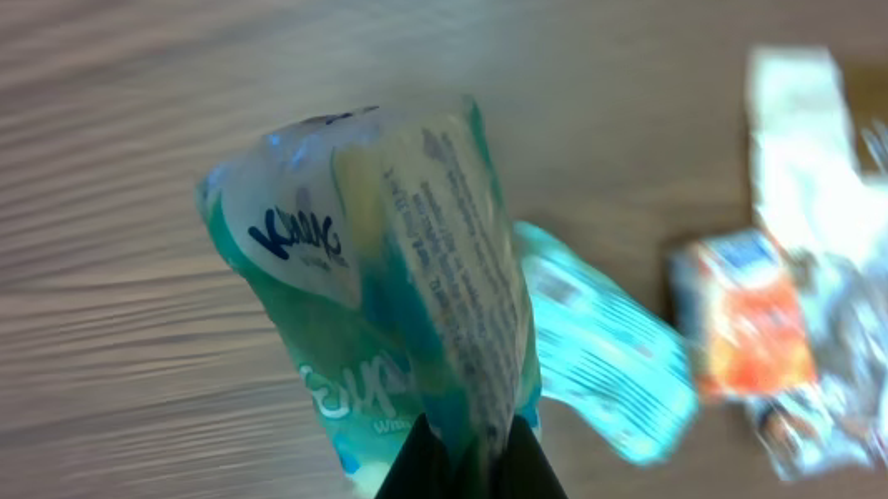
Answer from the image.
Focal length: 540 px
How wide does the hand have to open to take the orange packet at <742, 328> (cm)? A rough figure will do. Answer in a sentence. Measured across, the orange packet at <742, 328> comes to 5 cm.
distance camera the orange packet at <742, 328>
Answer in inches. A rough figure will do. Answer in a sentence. The orange packet at <742, 328> lies at roughly 10 in from the camera.
